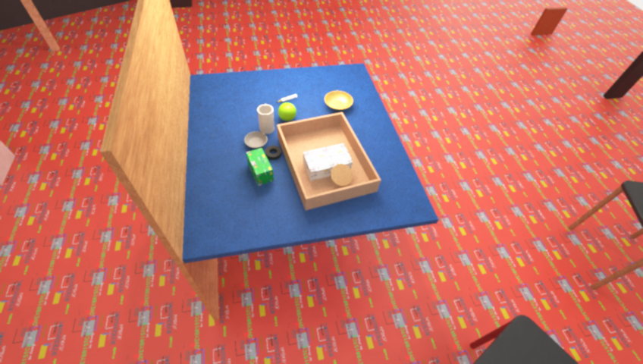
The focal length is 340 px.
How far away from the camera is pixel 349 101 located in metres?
1.647

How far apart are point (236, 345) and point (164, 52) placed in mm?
1301

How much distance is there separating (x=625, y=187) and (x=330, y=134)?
1.545 meters

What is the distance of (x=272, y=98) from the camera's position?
164.7 cm

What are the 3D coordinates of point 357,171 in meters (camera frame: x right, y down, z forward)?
(0.149, -0.042, 1.394)

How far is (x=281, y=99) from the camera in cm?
162.4

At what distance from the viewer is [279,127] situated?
142.4 centimetres

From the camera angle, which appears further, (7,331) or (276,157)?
(7,331)

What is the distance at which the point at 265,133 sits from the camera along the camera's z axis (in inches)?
58.87

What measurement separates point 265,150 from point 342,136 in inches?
13.74

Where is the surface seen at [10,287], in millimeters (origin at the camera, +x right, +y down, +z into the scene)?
(-1548, 524, 1681)

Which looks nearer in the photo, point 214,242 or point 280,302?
point 214,242

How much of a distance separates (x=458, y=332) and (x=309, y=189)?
42.65 inches

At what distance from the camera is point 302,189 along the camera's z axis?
4.048ft

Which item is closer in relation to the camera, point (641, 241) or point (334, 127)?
point (334, 127)

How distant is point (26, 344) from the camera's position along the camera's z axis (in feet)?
5.026

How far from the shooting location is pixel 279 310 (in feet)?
5.547
